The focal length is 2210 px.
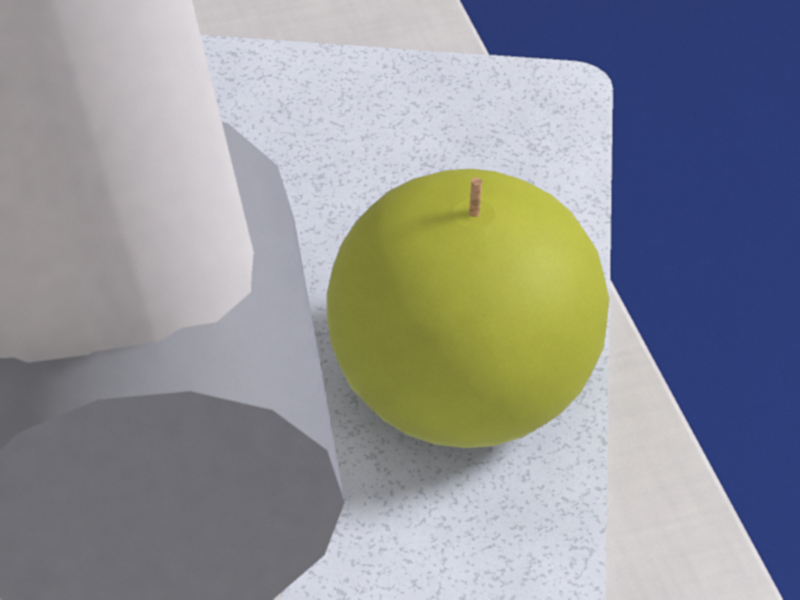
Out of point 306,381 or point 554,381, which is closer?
point 306,381

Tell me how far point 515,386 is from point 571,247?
3.6cm

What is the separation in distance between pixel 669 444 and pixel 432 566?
7.2 cm

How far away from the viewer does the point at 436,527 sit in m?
0.53

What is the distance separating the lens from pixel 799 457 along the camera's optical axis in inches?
52.96

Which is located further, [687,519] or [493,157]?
[493,157]

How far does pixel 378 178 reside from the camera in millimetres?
611

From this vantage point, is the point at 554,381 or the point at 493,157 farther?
the point at 493,157

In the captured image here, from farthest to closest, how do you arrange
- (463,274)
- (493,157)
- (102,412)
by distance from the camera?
(493,157) → (463,274) → (102,412)

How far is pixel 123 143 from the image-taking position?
274 mm

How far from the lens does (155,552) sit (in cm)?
31.6

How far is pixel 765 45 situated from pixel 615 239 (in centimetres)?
24.2

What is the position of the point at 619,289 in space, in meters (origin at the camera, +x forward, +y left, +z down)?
(1.441, -0.143, -0.007)

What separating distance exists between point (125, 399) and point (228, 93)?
1.150ft

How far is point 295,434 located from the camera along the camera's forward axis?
0.30m

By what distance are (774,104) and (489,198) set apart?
3.586ft

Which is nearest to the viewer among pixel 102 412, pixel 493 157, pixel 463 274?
pixel 102 412

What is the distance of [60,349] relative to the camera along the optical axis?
0.30 m

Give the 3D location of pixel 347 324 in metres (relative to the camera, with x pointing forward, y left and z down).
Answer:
(0.516, 0.012, 0.006)

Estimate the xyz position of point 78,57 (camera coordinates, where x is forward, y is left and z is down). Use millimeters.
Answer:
(262, 38, -29)

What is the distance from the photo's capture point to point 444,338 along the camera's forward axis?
1.644ft

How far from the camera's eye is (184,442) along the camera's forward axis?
0.30m

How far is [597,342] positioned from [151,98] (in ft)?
0.86
